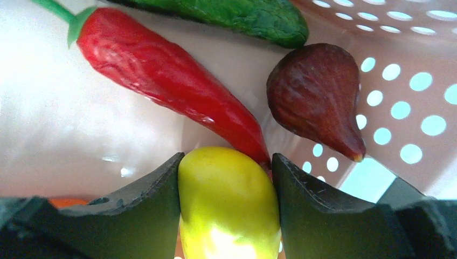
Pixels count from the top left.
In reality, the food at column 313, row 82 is 4.4 centimetres wide.
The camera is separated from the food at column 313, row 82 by 11.1 centimetres.
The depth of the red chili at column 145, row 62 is 10.4 centimetres.
